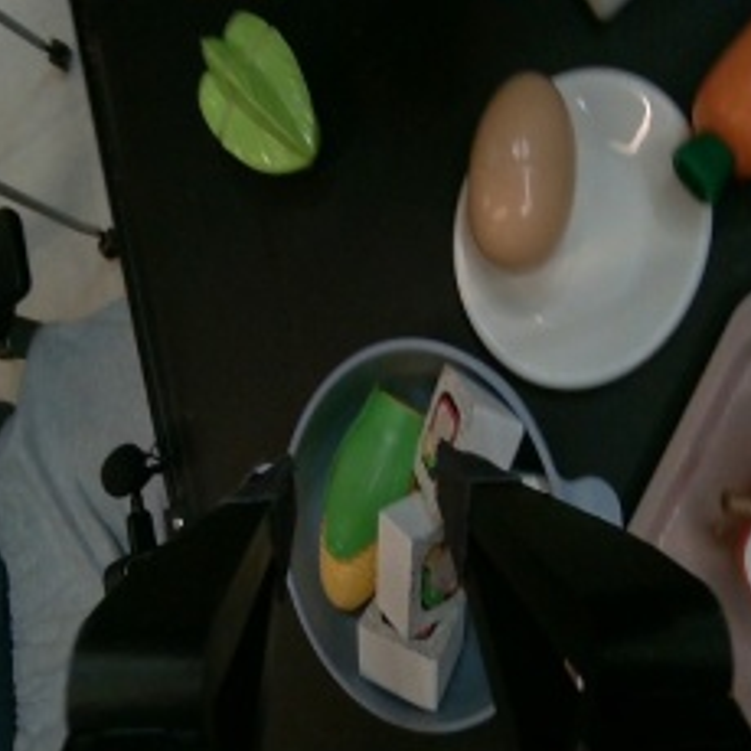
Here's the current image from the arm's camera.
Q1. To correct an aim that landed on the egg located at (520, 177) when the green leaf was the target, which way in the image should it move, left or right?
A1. Left

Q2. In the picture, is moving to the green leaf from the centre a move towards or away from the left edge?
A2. Towards

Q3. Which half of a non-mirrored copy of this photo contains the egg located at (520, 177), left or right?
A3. Right

